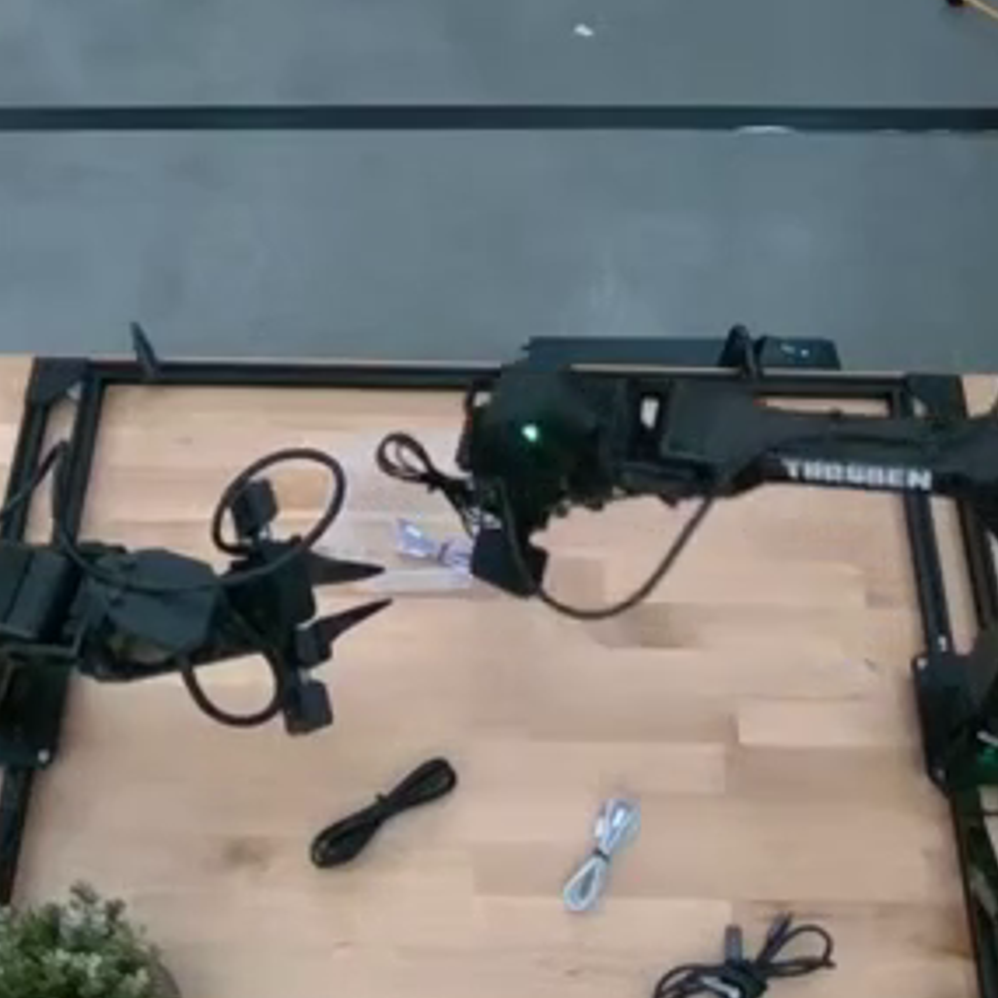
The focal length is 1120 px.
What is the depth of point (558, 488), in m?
0.84
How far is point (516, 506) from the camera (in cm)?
88.3
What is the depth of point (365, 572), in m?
0.83
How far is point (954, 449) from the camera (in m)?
0.68
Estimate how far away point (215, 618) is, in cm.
75.6
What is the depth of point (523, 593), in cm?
87.5
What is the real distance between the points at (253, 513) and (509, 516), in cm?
20.5
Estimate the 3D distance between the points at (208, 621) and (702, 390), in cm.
36.7
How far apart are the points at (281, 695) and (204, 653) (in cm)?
6.4
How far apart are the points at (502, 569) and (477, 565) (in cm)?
1.9
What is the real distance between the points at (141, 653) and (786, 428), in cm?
43.5
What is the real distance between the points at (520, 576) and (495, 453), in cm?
9.8
